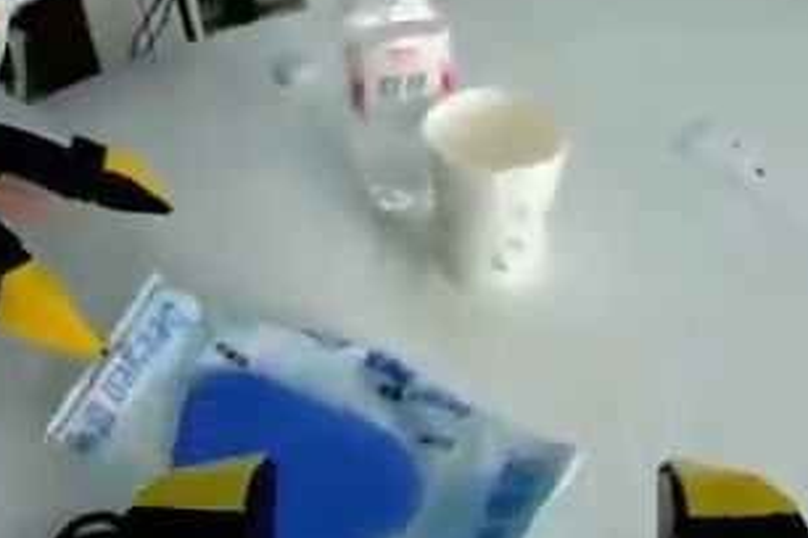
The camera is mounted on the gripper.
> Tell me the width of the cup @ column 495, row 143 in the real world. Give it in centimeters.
~5.5 centimeters
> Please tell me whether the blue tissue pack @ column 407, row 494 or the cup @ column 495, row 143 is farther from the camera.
the cup
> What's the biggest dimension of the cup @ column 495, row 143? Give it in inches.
~3.9 inches
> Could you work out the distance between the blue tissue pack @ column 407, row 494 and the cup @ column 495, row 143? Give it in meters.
~0.162 meters
